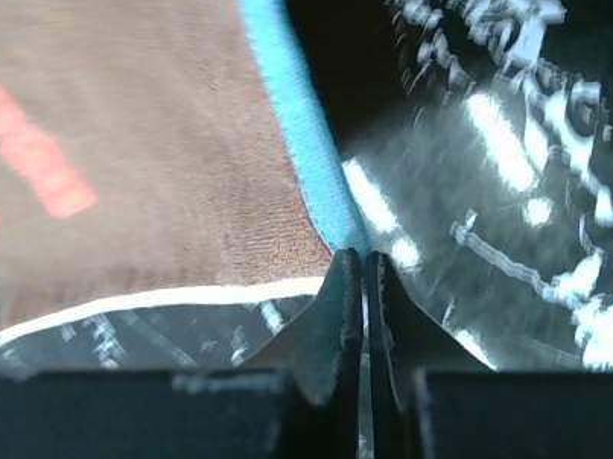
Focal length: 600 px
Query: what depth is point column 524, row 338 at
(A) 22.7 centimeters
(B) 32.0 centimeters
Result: (A)
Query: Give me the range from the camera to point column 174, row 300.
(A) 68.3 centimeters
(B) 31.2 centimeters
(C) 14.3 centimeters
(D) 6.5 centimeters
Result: (B)
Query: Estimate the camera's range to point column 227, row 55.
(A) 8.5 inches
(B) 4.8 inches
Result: (A)
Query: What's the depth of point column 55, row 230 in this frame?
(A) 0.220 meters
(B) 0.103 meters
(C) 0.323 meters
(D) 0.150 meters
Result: (C)
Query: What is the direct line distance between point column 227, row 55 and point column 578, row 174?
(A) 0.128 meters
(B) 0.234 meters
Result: (A)
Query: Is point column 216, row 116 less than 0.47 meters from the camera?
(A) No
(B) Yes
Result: (B)
